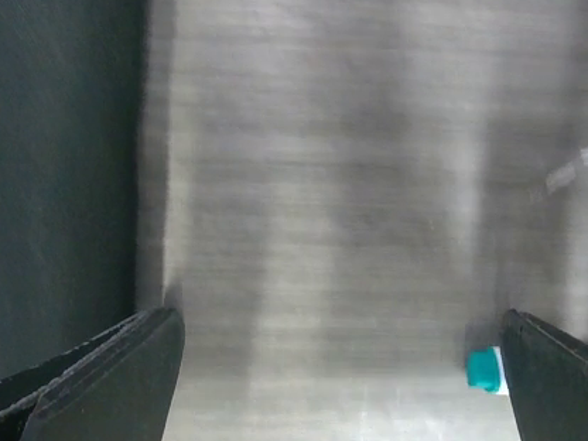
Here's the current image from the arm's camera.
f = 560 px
Operator: How far does the spot at pixel x=164, y=440 lie from the point of view of this shot, in centimeters? Just the number.
Robot: 16.3
Operator: How far into the scene is the spot at pixel x=389, y=166, counting from the camera, in centimeters? Just the number.
Robot: 14.4
Operator: How far are the spot at pixel x=513, y=163 and the spot at pixel x=389, y=166 from each other, in centimeters? Just the number.
Robot: 3.3
Operator: How far from the camera would you say the spot at pixel x=450, y=240 is, in centimeters? Just the number.
Robot: 14.7
Operator: Which is farther away in this picture, the spot at pixel x=204, y=77 or the spot at pixel x=60, y=369?
Robot: spot at pixel x=204, y=77
Operator: distance from camera to the spot at pixel x=122, y=142, in centimeters? Just the number.
Robot: 13.8
Operator: i need the depth for the spot at pixel x=513, y=163
Give it in centimeters. Just the number.
Robot: 14.2
